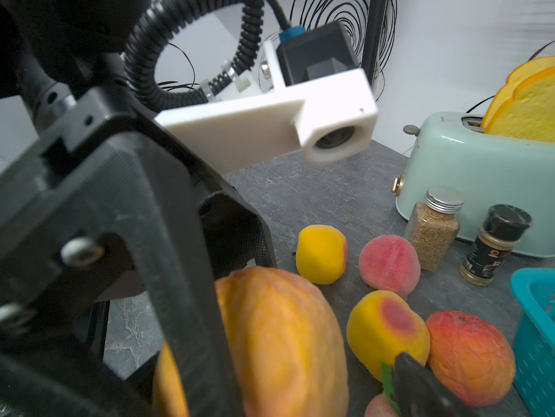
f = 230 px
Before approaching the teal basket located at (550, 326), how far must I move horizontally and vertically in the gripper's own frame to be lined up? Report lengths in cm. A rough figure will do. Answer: right by 21, down by 7
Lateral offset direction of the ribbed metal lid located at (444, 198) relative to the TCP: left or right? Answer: right
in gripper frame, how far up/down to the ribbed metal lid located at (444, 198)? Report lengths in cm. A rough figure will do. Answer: down by 3
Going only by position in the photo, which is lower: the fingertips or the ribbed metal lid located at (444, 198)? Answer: the fingertips
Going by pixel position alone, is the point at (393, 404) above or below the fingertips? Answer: below
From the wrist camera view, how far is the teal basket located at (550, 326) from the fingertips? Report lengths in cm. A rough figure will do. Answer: 22
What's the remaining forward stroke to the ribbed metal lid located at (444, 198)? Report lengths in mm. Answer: 206
